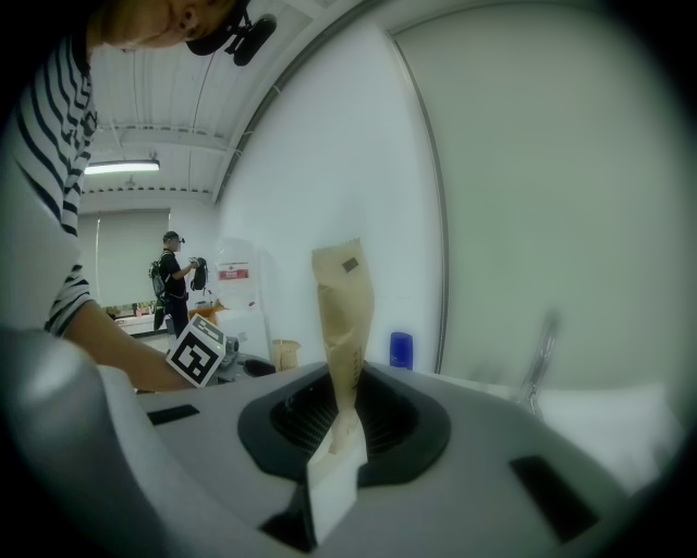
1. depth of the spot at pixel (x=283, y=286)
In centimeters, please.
83.8 cm.
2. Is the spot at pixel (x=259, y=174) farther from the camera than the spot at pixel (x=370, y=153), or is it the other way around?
The spot at pixel (x=259, y=174).
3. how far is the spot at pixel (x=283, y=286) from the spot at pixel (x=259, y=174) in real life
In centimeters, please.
94.9 cm.
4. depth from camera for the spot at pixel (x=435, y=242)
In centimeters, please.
44.1 cm.
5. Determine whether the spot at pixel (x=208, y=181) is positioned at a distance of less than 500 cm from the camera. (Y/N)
Y.
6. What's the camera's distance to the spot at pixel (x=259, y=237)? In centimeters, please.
105.2 cm.
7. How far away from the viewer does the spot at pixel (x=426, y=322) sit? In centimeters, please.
37.6 cm.
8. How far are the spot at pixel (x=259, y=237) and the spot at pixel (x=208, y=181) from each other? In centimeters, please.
288.3 cm.
